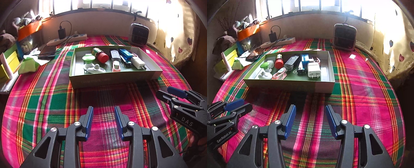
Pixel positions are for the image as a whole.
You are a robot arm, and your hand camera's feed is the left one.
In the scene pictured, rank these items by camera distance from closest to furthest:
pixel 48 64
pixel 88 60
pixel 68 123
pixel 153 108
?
pixel 68 123
pixel 153 108
pixel 88 60
pixel 48 64

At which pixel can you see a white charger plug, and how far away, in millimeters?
(138, 63), 214 millimeters

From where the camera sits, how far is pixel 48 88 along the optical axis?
16.4 centimetres

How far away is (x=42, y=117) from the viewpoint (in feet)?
0.383

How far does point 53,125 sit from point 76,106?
0.059 meters

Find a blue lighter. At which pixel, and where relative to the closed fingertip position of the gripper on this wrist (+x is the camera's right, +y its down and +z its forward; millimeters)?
(126, 54), offset (74, -142, 101)

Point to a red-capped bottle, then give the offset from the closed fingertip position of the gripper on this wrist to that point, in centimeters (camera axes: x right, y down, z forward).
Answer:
[101,56], offset (-0.4, -12.3, 7.9)

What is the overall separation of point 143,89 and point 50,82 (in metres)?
0.239

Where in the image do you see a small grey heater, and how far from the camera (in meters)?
[139,34], 0.332 meters

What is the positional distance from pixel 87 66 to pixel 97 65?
0.132 feet

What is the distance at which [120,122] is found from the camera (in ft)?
0.269

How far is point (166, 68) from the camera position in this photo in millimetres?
267

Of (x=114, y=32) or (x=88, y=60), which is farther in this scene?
(x=114, y=32)

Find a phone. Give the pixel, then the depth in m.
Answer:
[47,52], 0.253 m

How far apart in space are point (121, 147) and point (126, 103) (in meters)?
0.085

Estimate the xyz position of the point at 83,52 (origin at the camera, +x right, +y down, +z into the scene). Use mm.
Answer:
(-66, -121, 245)

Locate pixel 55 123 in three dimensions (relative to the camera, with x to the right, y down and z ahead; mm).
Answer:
(-86, 64, 115)

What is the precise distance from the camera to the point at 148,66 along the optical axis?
239 millimetres

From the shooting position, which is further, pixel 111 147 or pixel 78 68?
pixel 78 68

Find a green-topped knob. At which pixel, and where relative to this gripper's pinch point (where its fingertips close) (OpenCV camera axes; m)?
[88,61], offset (-0.035, -0.100, 0.052)

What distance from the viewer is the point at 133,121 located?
0.128 metres

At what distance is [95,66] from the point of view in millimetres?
174

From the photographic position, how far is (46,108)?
0.431 feet
